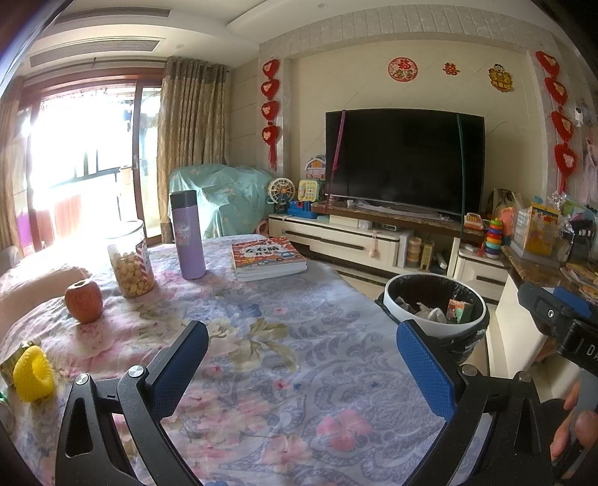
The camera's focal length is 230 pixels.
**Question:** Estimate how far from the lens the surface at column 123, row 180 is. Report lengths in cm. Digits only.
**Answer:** 241.4

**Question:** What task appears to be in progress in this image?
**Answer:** A gripper is positioned over a cloth-covered surface holding several items, possibly in preparation for picking one up, although the specific task is not clear.

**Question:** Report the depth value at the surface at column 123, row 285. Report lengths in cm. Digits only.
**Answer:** 39.2

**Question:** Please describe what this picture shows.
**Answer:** The picture shows a living room viewed from behind two open gripper jaws, with a floral cloth holding various items in the foreground, a lined waste bin to the right, and a television against a wall with red decorations in the background.

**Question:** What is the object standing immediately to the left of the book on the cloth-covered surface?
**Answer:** It is a tall purple bottle with a dark lid.

